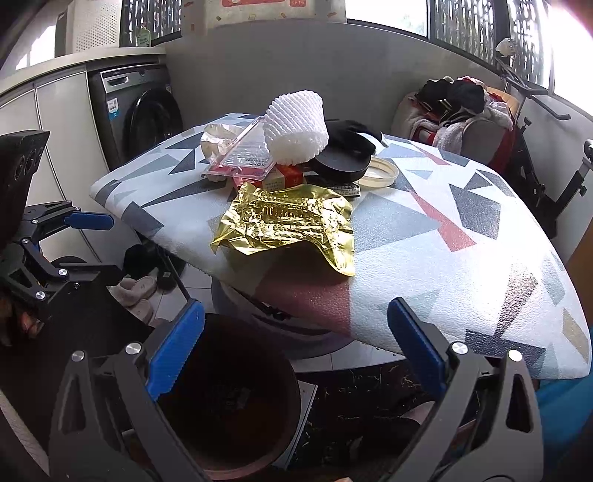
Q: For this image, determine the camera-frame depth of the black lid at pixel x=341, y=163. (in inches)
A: 10.9 inches or so.
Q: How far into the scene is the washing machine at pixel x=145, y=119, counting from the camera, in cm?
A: The depth is 83.8 centimetres.
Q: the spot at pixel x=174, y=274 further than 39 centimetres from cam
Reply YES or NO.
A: YES
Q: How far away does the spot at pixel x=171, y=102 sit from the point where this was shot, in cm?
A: 93.2 centimetres.
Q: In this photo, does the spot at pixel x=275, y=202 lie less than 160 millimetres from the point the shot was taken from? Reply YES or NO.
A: NO
